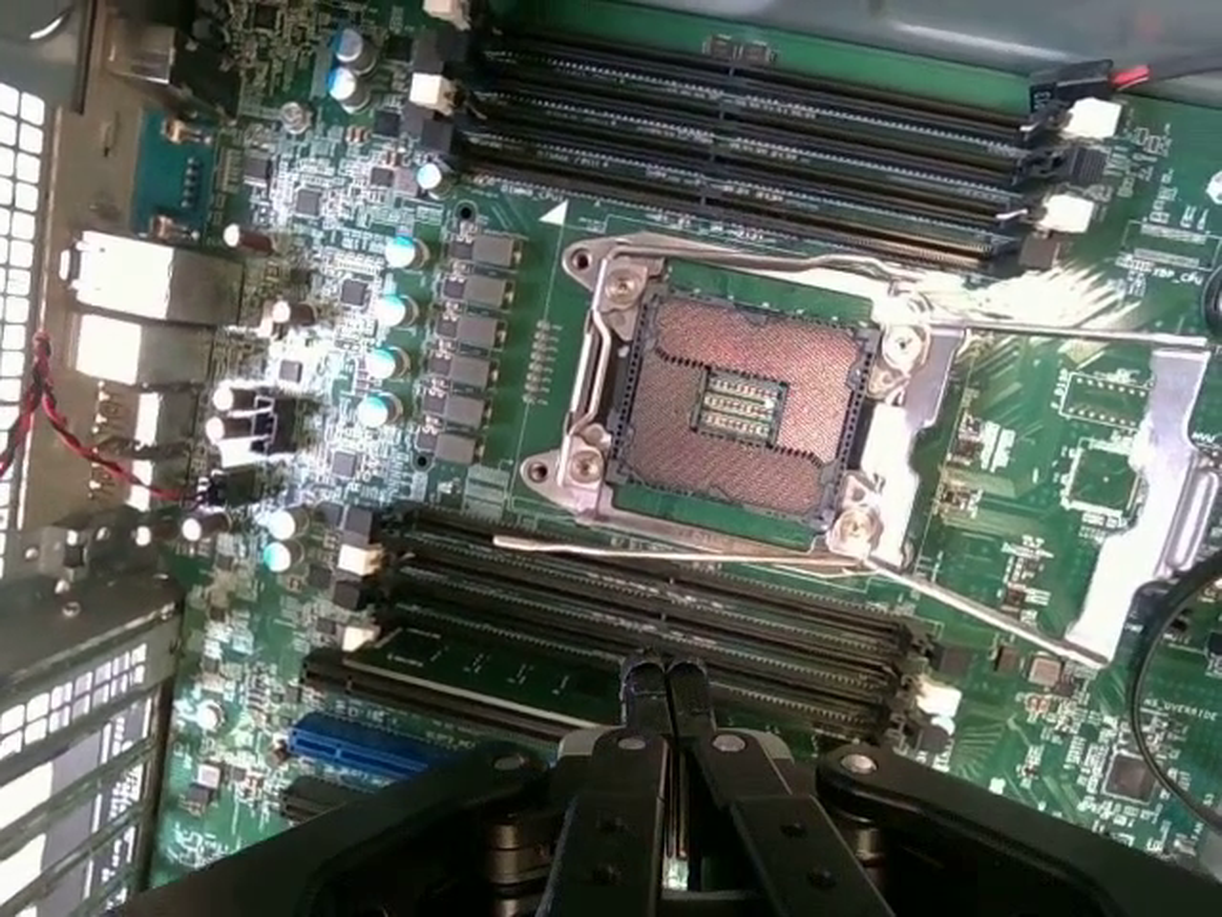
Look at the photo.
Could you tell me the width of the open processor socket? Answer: It's about 6.1 cm across.
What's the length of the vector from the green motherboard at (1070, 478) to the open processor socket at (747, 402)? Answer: My estimate is 8.2 cm.
